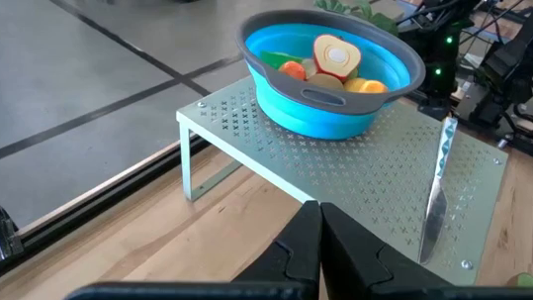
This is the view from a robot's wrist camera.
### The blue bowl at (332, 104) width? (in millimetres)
146 mm

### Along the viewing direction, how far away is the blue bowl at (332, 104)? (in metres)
0.251 m

